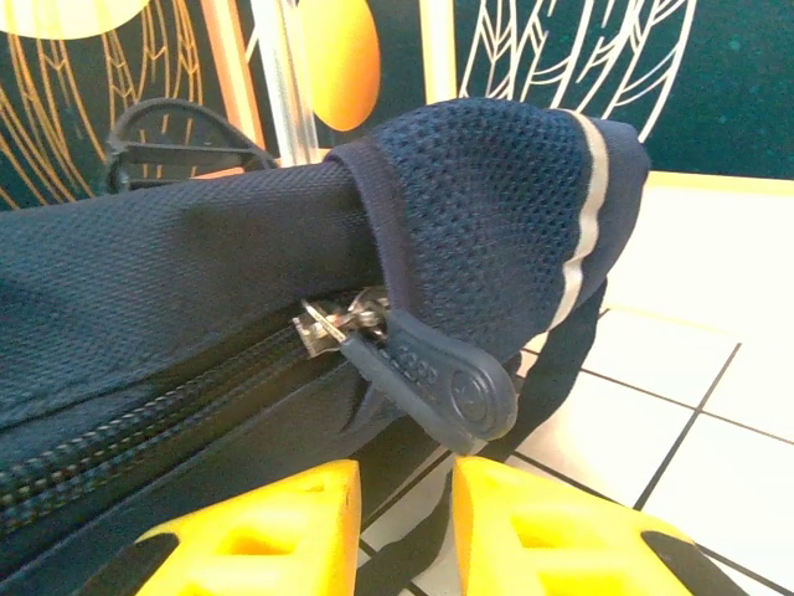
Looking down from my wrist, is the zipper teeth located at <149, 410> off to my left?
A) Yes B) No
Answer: A) Yes
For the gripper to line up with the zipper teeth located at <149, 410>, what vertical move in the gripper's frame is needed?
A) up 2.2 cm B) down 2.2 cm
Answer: A) up 2.2 cm
